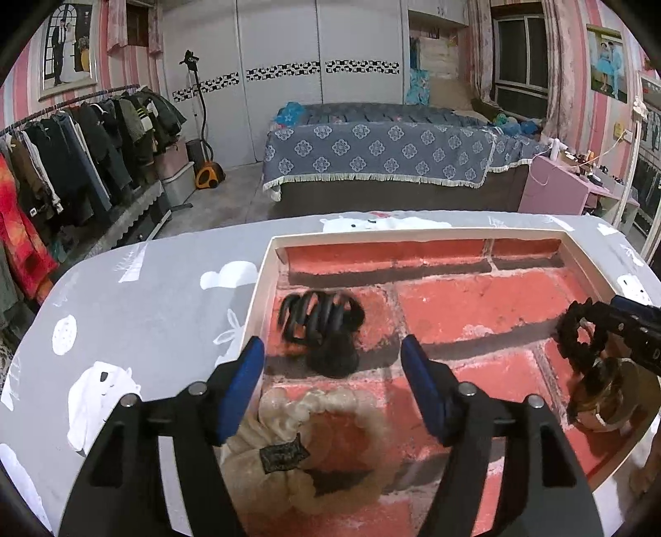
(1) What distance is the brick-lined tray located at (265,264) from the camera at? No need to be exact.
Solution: Around 7 inches.
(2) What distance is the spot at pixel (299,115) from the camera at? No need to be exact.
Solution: Around 81 inches.
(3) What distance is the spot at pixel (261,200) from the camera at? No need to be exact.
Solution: Around 83 inches.
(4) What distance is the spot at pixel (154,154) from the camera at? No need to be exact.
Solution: Around 61 inches.
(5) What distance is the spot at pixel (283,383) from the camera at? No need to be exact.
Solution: Around 6 inches.
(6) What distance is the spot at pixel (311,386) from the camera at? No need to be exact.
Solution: Around 6 inches.
